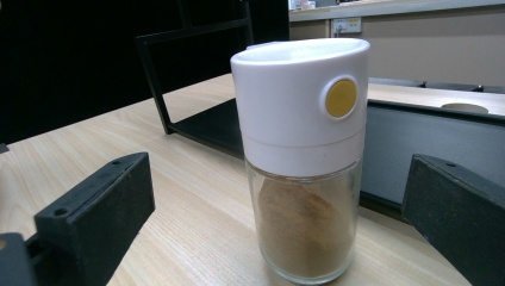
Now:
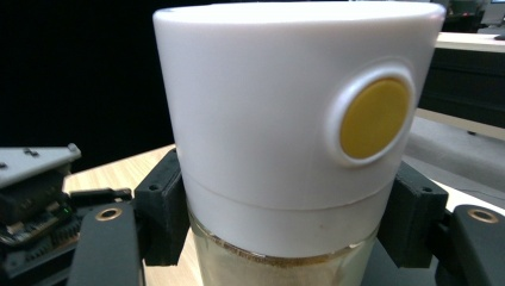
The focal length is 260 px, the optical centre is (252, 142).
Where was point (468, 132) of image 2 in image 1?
hidden
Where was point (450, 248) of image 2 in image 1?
on the gripper
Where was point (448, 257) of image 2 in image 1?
on the gripper
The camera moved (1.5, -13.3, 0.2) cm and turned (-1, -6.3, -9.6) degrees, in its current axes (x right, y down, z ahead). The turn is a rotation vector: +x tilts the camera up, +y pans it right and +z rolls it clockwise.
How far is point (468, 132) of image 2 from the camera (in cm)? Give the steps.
Same point in image 1: hidden, so can't triangulate
Depth by eye ≈ 197.5 cm
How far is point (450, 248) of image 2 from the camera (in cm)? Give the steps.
Same point in image 1: it moves with the camera, so can't triangulate
Depth by eye ≈ 6.5 cm
